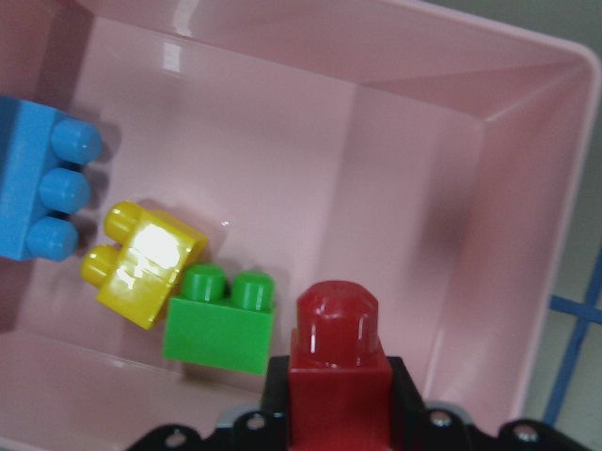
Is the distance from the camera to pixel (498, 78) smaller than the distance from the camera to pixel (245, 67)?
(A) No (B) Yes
B
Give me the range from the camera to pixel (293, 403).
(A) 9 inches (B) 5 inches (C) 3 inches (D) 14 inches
B
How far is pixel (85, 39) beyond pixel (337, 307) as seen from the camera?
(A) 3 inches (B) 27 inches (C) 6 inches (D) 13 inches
C
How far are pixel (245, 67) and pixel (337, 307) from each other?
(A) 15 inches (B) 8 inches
B
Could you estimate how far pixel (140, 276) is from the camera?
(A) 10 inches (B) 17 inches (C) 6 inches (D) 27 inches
A
